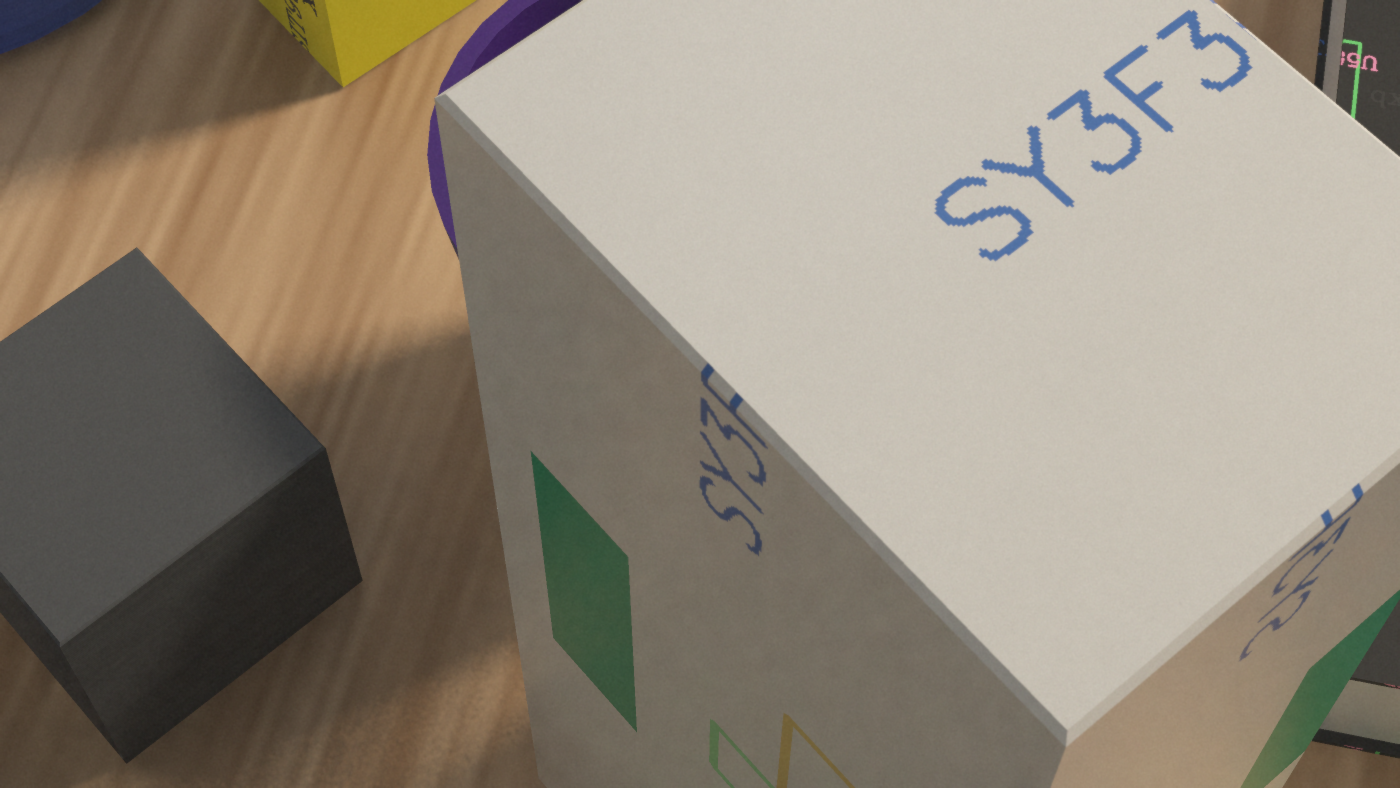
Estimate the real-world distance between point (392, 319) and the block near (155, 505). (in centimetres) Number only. 8.0
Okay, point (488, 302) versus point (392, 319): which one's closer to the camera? point (488, 302)
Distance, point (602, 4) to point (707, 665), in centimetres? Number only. 7.5
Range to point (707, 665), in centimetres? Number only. 26.2
